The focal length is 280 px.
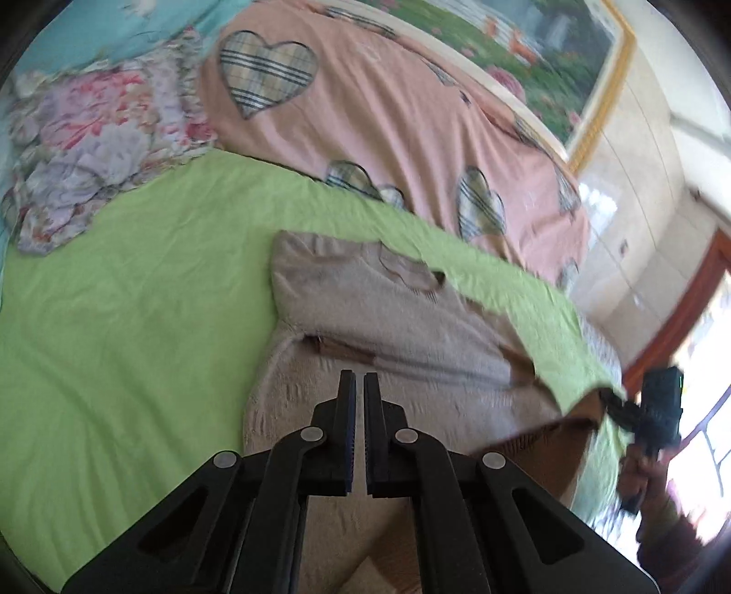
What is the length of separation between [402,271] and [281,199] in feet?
0.817

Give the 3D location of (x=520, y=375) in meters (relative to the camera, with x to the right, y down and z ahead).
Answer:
(0.285, 0.125, 0.432)

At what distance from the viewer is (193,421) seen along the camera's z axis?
174 mm

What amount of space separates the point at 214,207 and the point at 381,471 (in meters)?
0.422

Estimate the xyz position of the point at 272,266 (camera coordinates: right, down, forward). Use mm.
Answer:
(-113, -51, 346)

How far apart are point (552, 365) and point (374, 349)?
0.491 metres

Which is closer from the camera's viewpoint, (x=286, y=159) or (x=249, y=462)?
(x=249, y=462)

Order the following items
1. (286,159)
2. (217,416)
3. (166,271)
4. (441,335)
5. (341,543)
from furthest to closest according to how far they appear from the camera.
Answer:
(286,159), (441,335), (166,271), (217,416), (341,543)

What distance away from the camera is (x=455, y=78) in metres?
0.521

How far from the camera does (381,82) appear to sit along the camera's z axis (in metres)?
0.435

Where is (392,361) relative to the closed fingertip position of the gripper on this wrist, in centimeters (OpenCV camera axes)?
(3.9, 3.2, 20.2)

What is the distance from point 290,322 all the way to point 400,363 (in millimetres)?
141

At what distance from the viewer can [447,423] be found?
0.294 meters

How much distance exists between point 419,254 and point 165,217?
477 millimetres

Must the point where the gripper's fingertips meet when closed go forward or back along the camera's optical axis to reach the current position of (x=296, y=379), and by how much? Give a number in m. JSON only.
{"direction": "forward", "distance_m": 0.119}

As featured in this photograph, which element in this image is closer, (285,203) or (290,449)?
(290,449)

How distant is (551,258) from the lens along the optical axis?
82.4cm

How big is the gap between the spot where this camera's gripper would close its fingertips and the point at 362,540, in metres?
0.146

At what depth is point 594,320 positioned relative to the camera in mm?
1501

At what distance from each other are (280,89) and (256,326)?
0.468 meters

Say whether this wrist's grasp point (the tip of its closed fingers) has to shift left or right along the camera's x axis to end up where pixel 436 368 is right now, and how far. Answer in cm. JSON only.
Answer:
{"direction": "right", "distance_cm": 10.2}

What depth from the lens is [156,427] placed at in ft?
0.499

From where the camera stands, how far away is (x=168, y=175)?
364 millimetres

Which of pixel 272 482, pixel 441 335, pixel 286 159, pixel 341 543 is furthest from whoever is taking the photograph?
pixel 286 159

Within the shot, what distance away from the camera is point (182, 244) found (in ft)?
0.982

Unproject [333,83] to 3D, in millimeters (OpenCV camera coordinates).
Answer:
(-53, -435, 424)

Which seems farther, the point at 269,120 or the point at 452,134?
the point at 452,134
